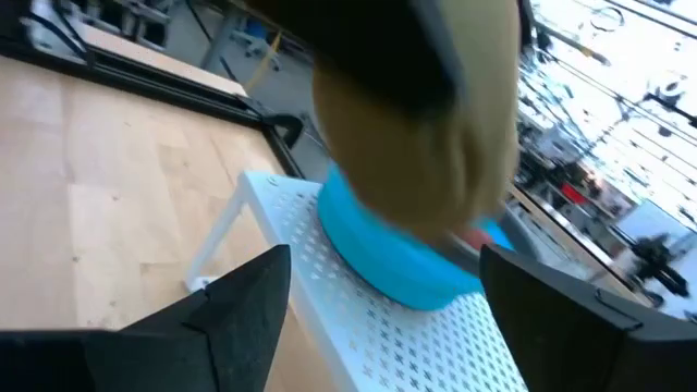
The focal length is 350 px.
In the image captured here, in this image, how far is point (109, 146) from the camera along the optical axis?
39.9 centimetres

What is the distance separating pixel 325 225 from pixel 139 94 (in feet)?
1.390

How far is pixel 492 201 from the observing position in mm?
89

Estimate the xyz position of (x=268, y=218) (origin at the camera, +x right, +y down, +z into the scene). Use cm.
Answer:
(-5.7, 1.4, 24.5)

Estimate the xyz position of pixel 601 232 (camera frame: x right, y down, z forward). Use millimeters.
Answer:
(2182, 303, 3021)

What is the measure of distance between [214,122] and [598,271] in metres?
3.026

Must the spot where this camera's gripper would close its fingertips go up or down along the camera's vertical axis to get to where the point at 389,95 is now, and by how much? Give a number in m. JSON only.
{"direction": "up", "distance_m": 0.036}

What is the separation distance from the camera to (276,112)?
0.679m

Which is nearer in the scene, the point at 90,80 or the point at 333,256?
the point at 333,256

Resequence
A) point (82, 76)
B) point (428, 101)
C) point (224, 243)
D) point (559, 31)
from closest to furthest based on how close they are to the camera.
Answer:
point (428, 101)
point (224, 243)
point (82, 76)
point (559, 31)

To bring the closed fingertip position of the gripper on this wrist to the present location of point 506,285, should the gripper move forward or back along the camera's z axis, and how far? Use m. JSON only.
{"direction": "back", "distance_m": 0.019}

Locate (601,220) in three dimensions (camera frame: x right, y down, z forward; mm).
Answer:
(2225, 202, 3080)

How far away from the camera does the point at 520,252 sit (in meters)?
0.289

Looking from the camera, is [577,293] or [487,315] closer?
[577,293]

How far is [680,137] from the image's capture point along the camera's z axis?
2.962 m

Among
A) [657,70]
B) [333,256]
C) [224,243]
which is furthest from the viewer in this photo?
[657,70]

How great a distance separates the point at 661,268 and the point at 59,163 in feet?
11.734

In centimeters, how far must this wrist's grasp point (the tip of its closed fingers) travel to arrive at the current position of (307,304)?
11.8

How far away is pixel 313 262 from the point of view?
0.237 meters

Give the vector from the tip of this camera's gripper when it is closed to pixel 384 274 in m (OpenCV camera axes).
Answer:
(0.012, 0.032, 0.120)

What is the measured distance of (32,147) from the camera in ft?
1.102

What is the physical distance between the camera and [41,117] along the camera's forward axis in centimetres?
37.2

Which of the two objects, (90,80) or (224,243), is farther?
(90,80)

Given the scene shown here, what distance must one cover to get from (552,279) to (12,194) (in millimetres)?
392

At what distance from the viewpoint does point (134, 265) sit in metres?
0.310

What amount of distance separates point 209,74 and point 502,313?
74.6 centimetres

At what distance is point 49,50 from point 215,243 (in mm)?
360
